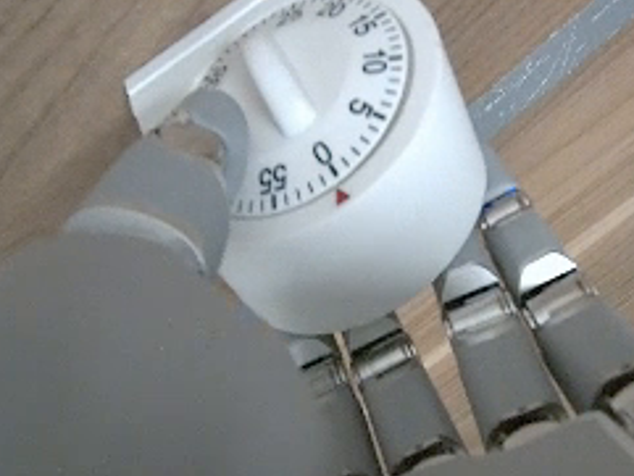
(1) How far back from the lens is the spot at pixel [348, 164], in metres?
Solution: The depth is 0.125m.
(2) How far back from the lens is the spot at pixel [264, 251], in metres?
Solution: The depth is 0.127m.
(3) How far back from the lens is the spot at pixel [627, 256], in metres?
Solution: The depth is 0.303m.
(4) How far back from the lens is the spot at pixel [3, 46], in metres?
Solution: The depth is 0.173m.
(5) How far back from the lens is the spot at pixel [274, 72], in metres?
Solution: The depth is 0.133m.
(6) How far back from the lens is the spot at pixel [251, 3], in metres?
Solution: The depth is 0.178m.
